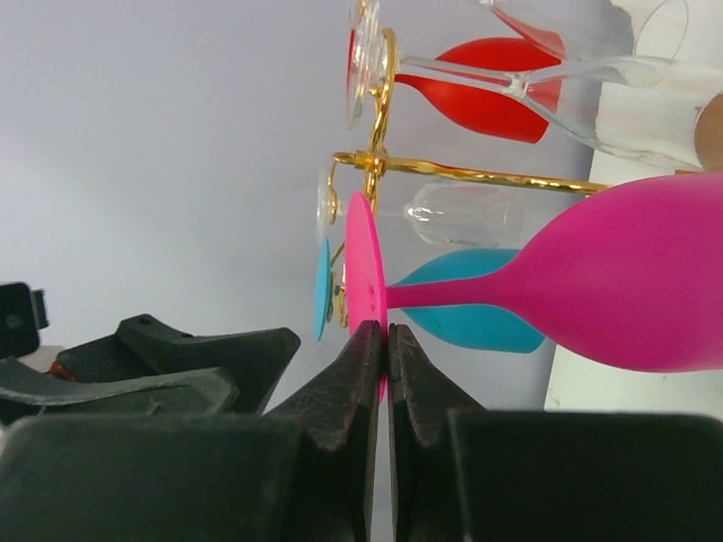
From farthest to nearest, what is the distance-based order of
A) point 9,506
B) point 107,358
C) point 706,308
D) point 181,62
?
1. point 181,62
2. point 107,358
3. point 706,308
4. point 9,506

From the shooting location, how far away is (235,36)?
548 mm

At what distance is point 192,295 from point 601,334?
20.94 inches

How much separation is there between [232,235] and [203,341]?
339mm

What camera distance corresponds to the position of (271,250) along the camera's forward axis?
0.611m

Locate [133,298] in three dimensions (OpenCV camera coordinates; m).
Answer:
(-0.272, 0.033, 0.604)

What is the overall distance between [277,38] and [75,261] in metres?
0.345

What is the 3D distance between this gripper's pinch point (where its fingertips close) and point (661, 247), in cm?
9.8

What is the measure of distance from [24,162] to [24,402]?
1.418 feet

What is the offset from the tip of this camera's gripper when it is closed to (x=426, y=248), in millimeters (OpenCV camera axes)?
(78, -46, 480)

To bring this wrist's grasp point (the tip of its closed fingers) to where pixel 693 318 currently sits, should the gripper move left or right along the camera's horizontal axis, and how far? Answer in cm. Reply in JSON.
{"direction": "right", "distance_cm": 10.4}

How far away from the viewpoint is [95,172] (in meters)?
0.565

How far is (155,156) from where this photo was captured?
1.866ft

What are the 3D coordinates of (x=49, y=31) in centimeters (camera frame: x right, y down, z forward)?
(-32.4, -25.0, 52.6)

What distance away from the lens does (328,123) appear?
581 millimetres

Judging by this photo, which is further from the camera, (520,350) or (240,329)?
(240,329)

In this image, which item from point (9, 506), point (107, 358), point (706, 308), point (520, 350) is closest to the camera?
point (9, 506)

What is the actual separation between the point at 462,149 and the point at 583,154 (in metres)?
0.167

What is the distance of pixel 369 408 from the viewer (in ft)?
0.270

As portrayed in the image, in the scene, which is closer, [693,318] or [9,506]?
[9,506]

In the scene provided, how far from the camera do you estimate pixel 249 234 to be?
0.603m

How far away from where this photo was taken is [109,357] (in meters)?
0.278

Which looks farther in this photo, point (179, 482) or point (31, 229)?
point (31, 229)

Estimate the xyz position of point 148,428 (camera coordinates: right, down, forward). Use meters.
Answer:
(-0.014, 0.011, 0.034)

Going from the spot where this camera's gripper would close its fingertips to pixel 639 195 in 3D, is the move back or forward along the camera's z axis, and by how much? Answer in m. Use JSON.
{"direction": "forward", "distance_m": 0.020}

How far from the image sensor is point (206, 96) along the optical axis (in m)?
0.559

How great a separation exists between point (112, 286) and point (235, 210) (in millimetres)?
171
